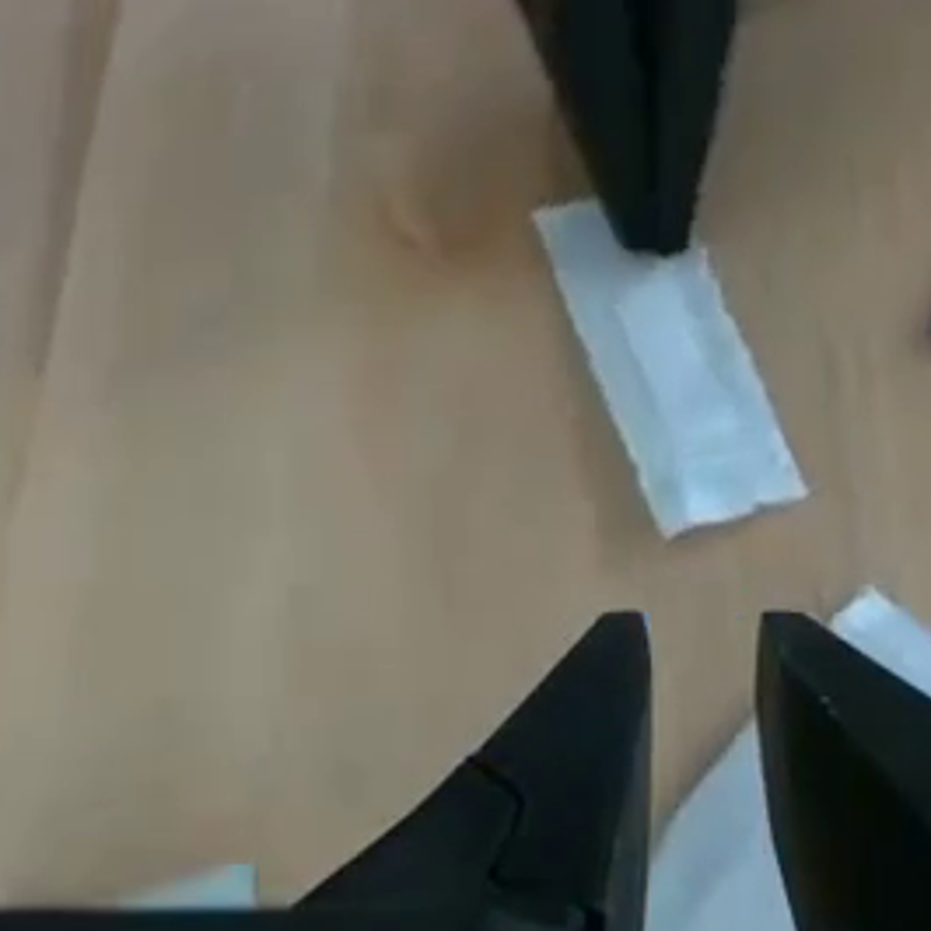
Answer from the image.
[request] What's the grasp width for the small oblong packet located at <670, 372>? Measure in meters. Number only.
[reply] 0.022
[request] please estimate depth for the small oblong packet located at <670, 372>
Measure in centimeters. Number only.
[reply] 16.8
